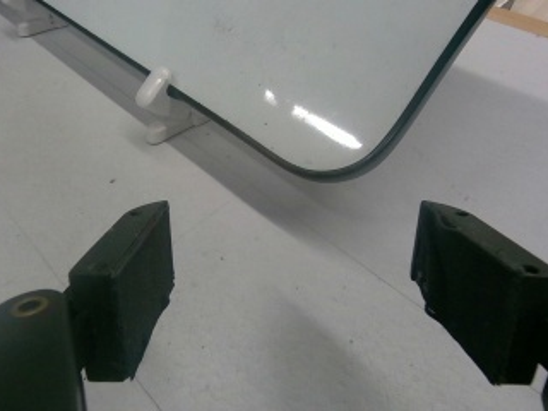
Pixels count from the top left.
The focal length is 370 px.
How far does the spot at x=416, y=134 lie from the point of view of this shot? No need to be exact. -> 23 centimetres.
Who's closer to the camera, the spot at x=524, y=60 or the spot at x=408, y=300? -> The spot at x=408, y=300.
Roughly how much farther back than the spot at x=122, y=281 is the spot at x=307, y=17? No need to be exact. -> 9 centimetres.
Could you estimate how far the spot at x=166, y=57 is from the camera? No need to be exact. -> 19 centimetres.
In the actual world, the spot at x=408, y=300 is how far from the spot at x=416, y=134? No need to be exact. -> 11 centimetres.
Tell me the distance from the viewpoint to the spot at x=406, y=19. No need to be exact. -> 14 centimetres.
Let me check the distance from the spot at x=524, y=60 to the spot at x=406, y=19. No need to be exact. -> 21 centimetres.
